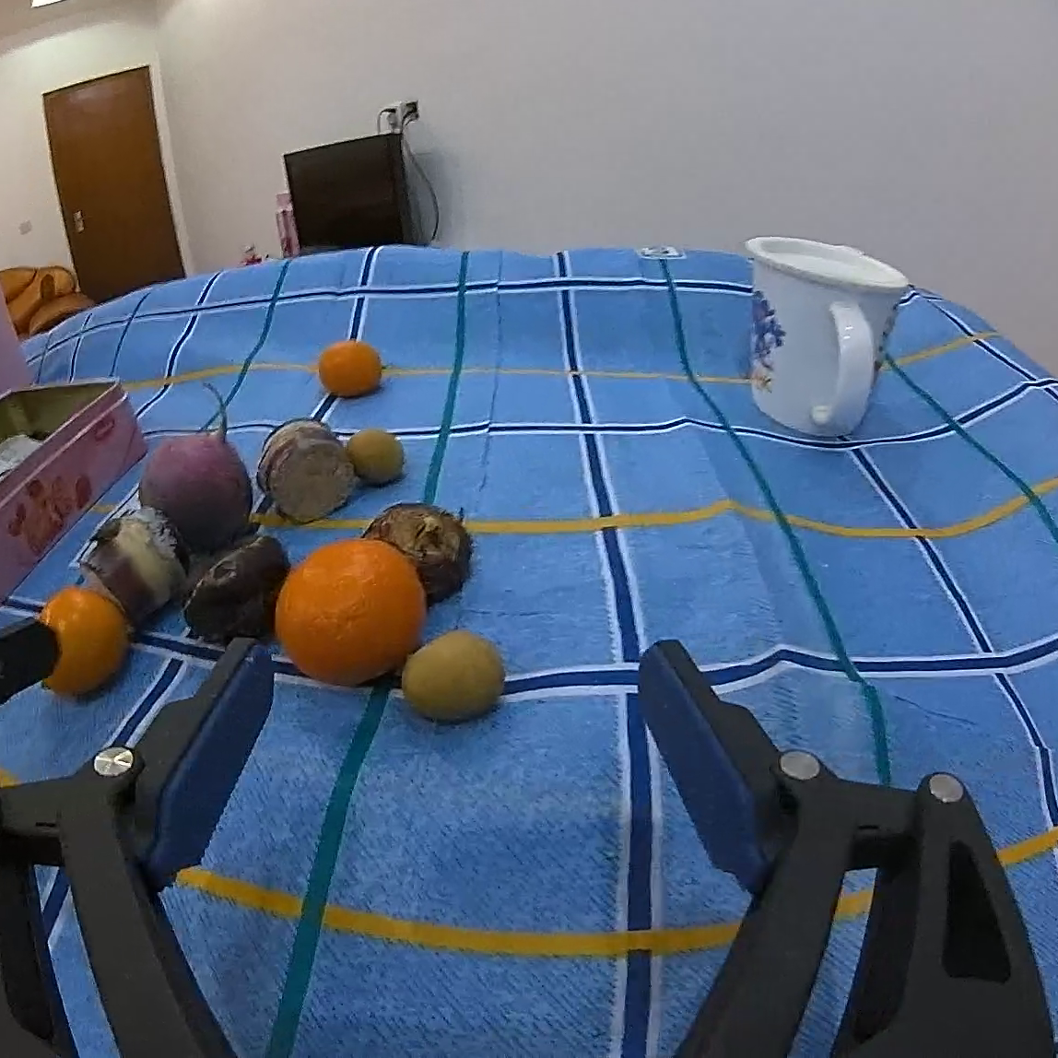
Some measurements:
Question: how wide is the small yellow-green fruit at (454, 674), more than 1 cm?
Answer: Yes

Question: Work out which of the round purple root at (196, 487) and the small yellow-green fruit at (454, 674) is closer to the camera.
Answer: small yellow-green fruit

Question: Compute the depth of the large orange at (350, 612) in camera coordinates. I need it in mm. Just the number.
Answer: 156

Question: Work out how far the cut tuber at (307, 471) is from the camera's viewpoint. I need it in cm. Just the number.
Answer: 23.5

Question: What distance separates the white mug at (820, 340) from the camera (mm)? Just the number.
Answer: 240

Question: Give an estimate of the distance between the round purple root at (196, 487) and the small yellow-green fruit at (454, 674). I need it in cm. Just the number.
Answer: 13.2

